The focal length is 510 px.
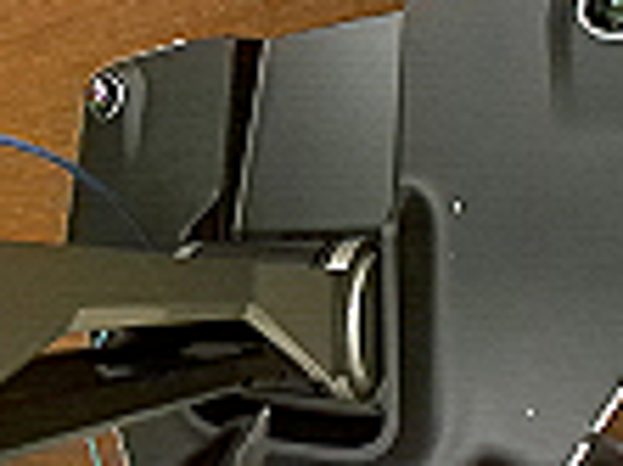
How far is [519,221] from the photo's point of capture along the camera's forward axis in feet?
1.284

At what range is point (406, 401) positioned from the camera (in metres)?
0.398

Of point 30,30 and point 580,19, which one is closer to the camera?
point 580,19

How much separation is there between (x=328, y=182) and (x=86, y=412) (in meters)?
0.332

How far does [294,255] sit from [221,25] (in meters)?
0.403

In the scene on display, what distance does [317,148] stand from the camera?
51.9cm

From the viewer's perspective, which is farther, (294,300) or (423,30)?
(423,30)

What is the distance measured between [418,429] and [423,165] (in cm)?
21.3

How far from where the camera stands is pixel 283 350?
31.7 centimetres

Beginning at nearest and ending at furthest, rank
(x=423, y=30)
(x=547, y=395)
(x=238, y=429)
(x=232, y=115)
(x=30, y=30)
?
(x=238, y=429), (x=547, y=395), (x=423, y=30), (x=232, y=115), (x=30, y=30)

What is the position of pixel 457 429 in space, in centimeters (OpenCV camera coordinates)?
(11.1, 14.9, 38.2)

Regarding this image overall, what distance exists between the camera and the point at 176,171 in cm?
55.4

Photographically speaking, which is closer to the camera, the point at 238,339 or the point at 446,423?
the point at 238,339

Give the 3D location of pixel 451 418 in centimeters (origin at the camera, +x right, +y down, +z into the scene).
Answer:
(10.7, 14.2, 38.5)

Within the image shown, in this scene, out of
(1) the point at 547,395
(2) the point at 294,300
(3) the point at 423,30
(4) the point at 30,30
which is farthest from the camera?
(4) the point at 30,30

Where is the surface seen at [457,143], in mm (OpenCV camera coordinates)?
(124, -76, 420)

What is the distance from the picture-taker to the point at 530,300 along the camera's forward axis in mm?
379

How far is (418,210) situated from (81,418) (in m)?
0.294

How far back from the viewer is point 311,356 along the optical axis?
0.324 metres

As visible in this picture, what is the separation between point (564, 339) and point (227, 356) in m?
0.245

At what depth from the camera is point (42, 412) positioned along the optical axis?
0.206 meters

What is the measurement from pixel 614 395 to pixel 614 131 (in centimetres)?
19.5

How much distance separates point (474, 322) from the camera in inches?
15.38
